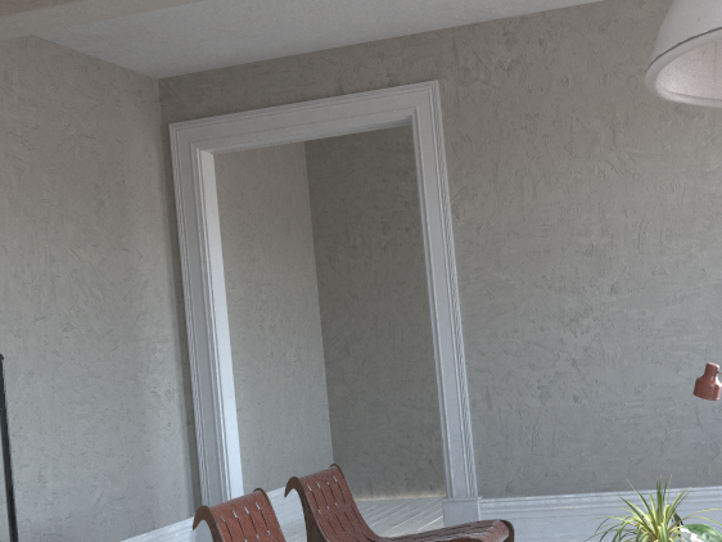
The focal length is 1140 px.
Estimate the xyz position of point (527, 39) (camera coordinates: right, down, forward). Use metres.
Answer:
(1.04, -1.45, 7.12)

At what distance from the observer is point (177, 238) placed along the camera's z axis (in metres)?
8.01

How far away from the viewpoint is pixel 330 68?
25.0ft

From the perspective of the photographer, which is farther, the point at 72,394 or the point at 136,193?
the point at 136,193

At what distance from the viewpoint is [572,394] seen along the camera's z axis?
273 inches

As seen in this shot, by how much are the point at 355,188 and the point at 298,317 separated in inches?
49.7

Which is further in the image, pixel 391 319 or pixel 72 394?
pixel 391 319

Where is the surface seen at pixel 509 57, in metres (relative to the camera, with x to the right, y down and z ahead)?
(0.94, -1.35, 7.16)

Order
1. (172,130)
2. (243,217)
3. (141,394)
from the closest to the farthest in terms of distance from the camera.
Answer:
(141,394), (172,130), (243,217)

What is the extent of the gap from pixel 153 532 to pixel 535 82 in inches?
146

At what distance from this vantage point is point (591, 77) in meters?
6.96

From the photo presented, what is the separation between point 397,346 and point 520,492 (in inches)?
119

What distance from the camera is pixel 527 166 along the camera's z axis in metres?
7.09

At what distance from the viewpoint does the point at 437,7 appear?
22.5ft

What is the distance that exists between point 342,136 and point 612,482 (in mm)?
4467

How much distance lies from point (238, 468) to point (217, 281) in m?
1.29

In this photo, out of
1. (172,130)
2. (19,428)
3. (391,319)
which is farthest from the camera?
(391,319)

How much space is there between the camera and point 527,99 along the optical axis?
7106 millimetres

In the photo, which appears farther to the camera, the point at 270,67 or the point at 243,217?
the point at 243,217

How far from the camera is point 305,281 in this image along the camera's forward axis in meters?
9.97

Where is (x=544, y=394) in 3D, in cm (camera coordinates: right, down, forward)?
(114, 77, 700)

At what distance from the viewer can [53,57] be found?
7.05 meters

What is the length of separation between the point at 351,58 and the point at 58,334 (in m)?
2.56
